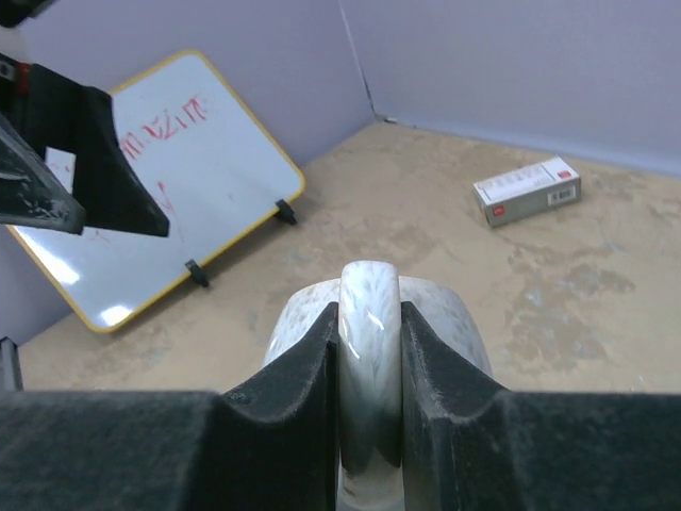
From where this photo was taken, how far away is the surface at [581, 275] in meters? No need to be exact.
The camera is 0.43 m from the surface at [581, 275].
Work out which of the surface at [452, 443] and the surface at [369, 167] is closer to the camera.
I'd say the surface at [452, 443].
Of the surface at [136, 171] and the surface at [392, 112], which is a longer way from the camera?
The surface at [392, 112] is deeper.
Which of the surface at [310, 88] and the surface at [33, 110] is at the front, depth-wise?
That would be the surface at [33, 110].
